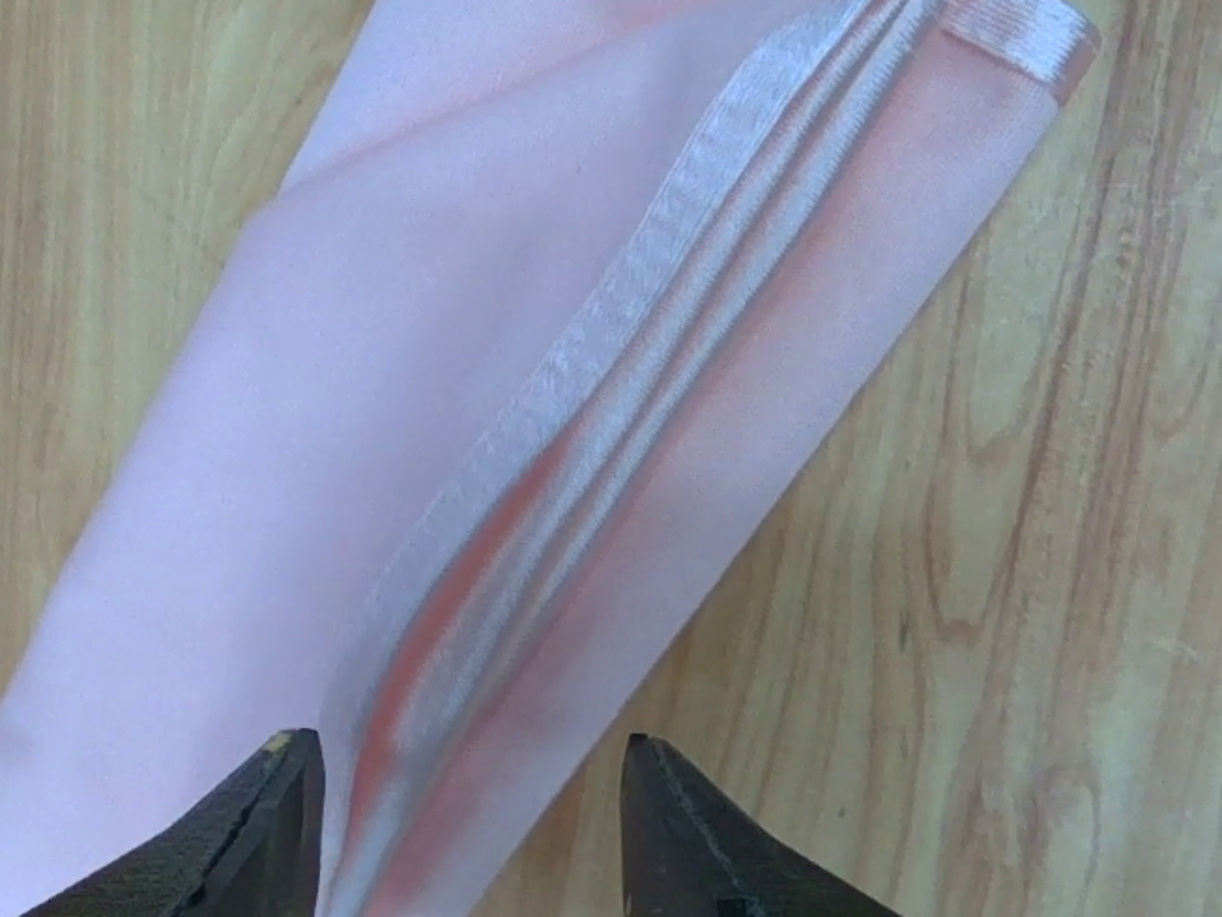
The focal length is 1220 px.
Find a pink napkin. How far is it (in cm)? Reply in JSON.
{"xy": [672, 137], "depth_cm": 15.6}
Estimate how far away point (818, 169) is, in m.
0.151
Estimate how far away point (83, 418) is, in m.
0.207
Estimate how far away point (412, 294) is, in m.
0.174
